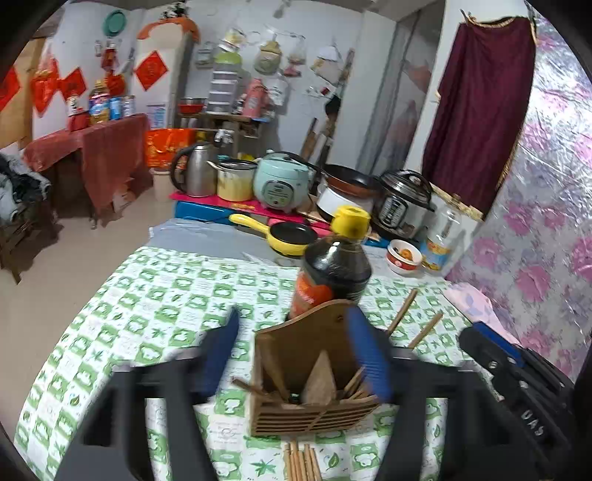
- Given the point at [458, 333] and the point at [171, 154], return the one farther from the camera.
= point at [171, 154]
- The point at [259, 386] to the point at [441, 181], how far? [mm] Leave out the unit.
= 1045
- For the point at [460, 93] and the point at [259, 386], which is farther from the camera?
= point at [460, 93]
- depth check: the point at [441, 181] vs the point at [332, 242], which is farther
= point at [441, 181]
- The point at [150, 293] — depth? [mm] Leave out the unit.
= 390
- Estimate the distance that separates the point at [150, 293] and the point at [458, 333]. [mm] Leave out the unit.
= 734
